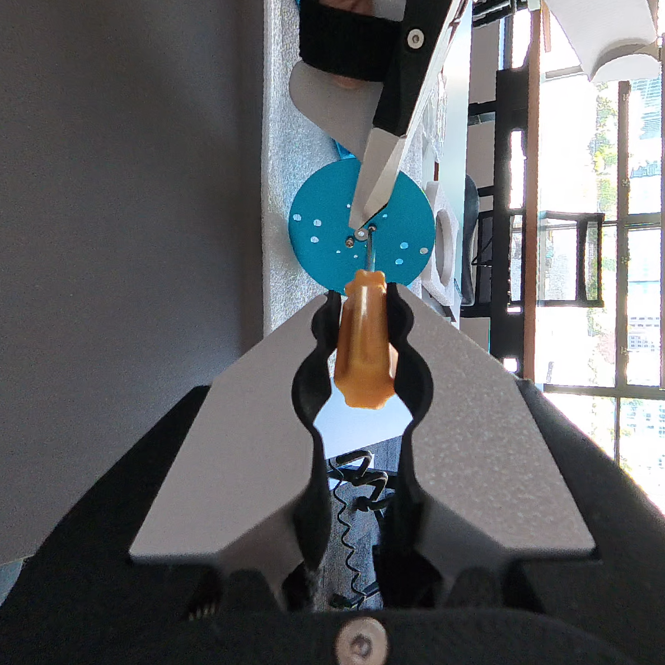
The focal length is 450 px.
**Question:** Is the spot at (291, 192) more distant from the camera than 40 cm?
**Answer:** No

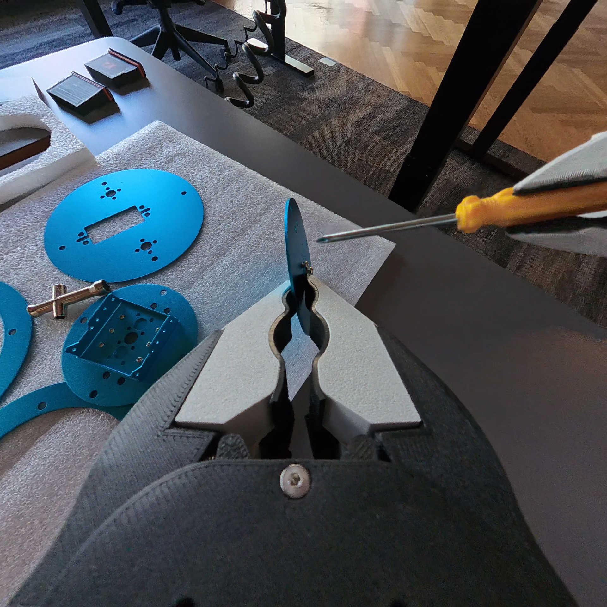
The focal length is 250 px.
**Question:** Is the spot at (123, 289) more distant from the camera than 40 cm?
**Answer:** No

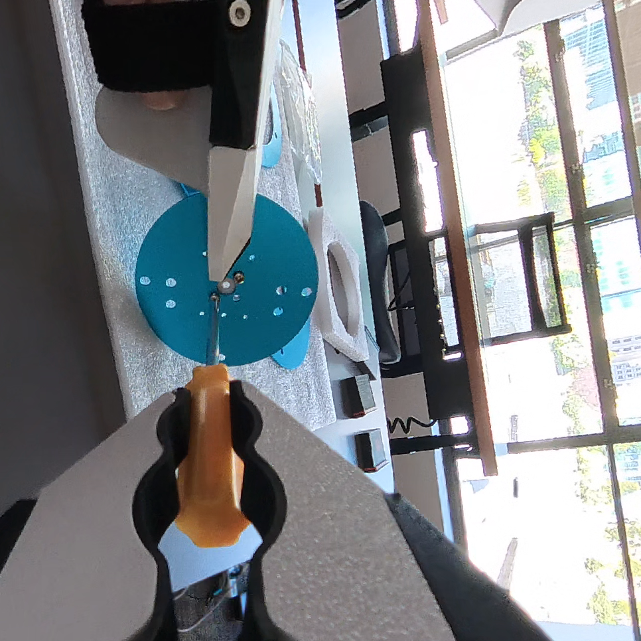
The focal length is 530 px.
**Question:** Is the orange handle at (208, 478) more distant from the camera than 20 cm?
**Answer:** No

